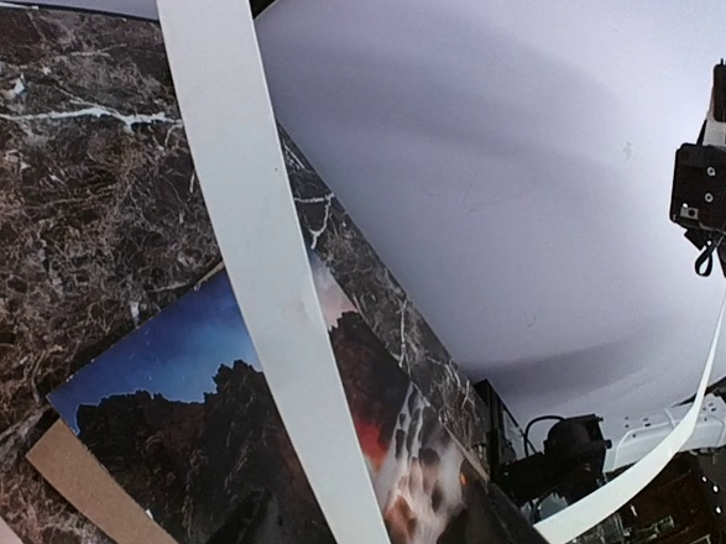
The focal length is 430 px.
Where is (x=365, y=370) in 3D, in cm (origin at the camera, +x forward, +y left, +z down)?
(38.3, -0.2, 9.0)

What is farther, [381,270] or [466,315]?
[466,315]

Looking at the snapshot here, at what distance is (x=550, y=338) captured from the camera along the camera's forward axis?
651 millimetres

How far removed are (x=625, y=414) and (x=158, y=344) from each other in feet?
2.62

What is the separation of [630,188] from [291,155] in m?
0.49

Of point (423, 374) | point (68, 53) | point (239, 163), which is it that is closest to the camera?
point (239, 163)

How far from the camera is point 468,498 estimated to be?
40.6 cm

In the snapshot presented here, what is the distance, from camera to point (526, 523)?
0.227ft

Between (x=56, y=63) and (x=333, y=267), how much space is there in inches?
13.07

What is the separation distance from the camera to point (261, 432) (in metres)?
0.24

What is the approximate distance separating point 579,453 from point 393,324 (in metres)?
0.28

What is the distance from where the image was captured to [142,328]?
8.20 inches

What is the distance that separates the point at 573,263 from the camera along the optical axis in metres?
0.60

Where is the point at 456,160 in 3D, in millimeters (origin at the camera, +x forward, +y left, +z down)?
(587, -135, -161)

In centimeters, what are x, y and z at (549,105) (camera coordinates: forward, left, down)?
(53.0, -26.3, -23.6)

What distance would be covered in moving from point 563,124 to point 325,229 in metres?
0.37

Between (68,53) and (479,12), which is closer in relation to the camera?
(68,53)

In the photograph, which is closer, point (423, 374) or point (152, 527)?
point (152, 527)

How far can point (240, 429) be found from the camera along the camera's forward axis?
0.23 m

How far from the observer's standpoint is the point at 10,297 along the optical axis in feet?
0.50

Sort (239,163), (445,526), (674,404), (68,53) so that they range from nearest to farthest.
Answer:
(239,163) → (68,53) → (445,526) → (674,404)

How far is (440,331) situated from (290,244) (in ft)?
1.95

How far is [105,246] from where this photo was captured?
0.716ft
